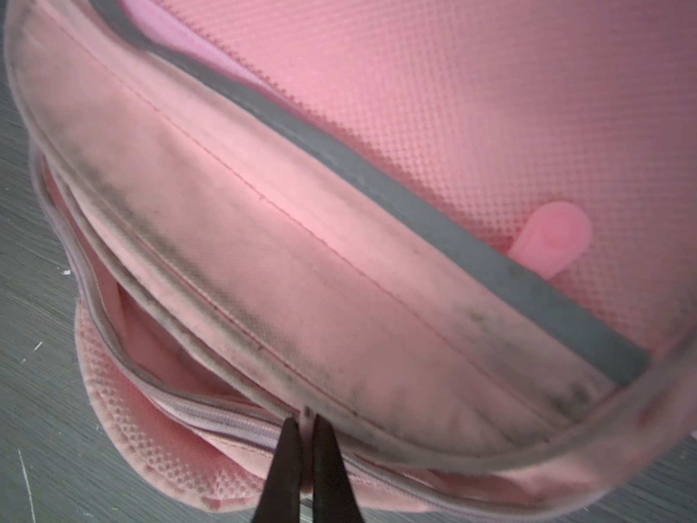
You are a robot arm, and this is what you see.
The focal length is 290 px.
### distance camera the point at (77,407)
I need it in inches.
7.4 in.

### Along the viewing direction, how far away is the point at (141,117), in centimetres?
8.8 cm.

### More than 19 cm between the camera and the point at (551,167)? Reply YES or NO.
NO.

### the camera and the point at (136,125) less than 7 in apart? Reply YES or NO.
YES.

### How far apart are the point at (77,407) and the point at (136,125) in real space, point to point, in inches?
8.4 in.

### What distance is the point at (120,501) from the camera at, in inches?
7.3 in.

